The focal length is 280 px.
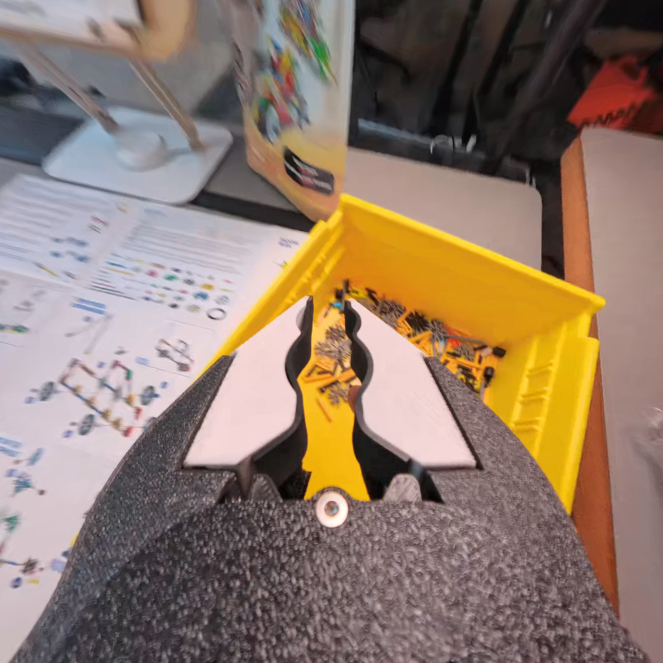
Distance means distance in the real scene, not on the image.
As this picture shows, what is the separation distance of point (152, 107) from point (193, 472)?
616 millimetres

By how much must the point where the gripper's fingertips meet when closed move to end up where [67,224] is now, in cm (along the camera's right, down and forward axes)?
(-33.2, -12.0, 19.7)

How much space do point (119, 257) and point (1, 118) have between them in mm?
379

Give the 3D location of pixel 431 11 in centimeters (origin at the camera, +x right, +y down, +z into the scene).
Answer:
(78.4, -251.2, 218.2)

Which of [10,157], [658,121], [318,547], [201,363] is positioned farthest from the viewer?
[658,121]

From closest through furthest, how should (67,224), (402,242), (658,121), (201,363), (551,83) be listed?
(402,242) → (201,363) → (551,83) → (67,224) → (658,121)

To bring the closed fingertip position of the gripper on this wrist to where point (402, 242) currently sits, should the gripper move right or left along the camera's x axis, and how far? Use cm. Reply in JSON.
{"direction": "right", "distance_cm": 6.1}

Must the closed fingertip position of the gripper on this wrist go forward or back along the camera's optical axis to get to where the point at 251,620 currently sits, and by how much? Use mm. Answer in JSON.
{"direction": "back", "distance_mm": 113}

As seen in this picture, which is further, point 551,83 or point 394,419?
point 551,83

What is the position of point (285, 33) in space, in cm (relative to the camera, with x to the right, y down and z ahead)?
(-3.8, -24.3, 22.7)

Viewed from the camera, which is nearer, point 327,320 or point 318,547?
point 318,547

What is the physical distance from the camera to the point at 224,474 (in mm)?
61

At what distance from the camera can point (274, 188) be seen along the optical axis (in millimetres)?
385

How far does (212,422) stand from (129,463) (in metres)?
0.019

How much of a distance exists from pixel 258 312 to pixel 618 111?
207.8 centimetres

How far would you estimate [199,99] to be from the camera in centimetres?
160.1

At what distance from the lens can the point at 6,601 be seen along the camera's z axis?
0.205 meters

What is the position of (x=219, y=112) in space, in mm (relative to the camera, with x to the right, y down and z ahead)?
(-641, -1252, 1592)

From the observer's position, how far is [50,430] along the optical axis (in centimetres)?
25.2

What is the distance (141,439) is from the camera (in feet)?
0.225

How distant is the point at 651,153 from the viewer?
32.2 centimetres

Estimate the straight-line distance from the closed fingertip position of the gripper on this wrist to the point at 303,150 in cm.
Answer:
21.5

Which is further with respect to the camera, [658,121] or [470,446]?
[658,121]

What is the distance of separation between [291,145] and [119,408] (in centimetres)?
31.0

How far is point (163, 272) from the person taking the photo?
1.061 feet

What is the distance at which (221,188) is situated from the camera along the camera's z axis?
0.382m

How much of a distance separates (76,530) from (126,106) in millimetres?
590
